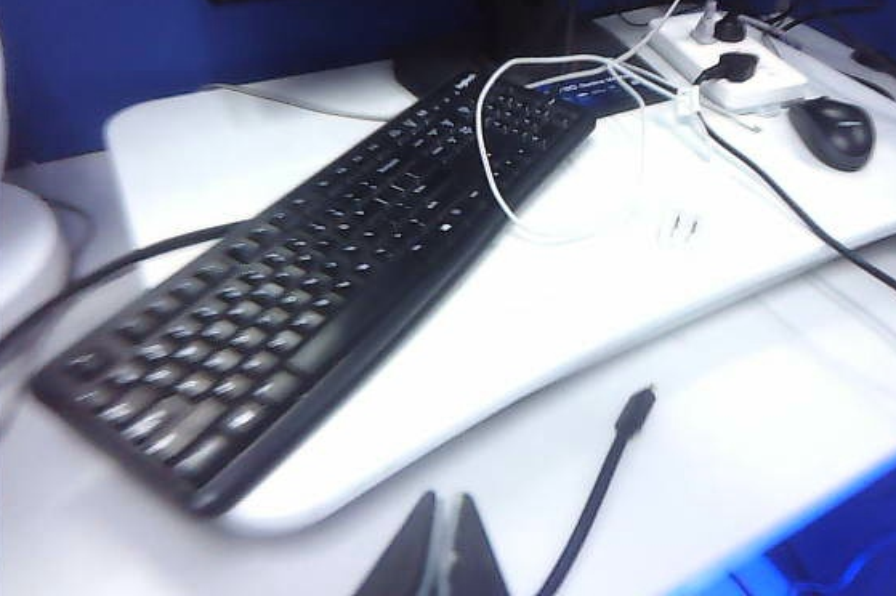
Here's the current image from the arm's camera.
| physical length of the keyboard located at (x=210, y=375) (cm) | 29.2 |
| the black mouse located at (x=837, y=132) grip opening (cm) | 7.9 |
| the black mouse located at (x=837, y=132) → the keyboard located at (x=210, y=375) length (cm) | 54.4 |
